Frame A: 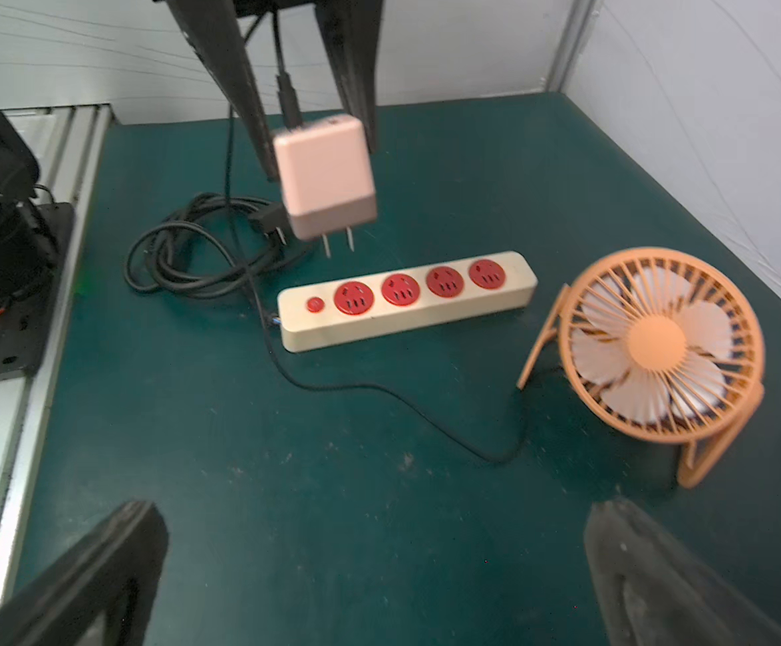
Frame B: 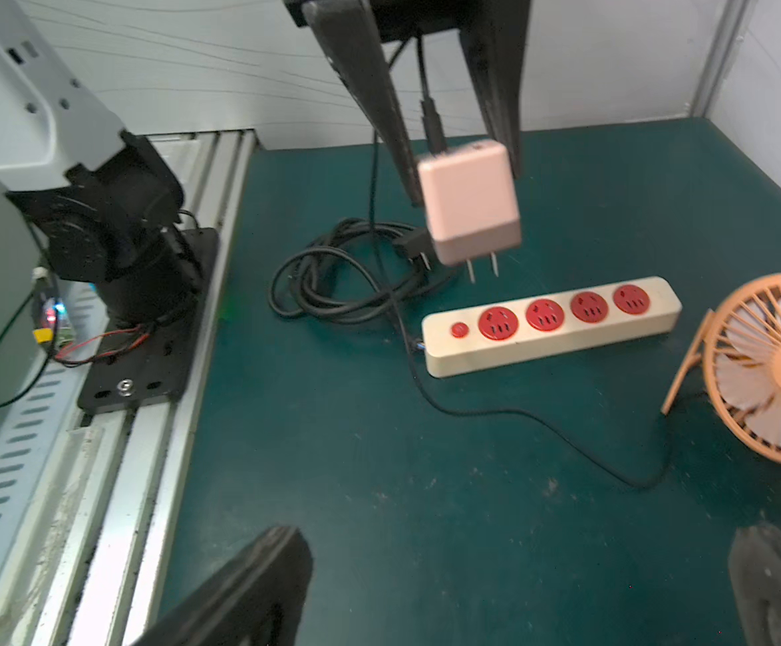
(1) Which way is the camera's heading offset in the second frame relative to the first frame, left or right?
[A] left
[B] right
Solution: [A]
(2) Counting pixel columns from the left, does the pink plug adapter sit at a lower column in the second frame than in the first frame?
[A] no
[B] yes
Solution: [A]
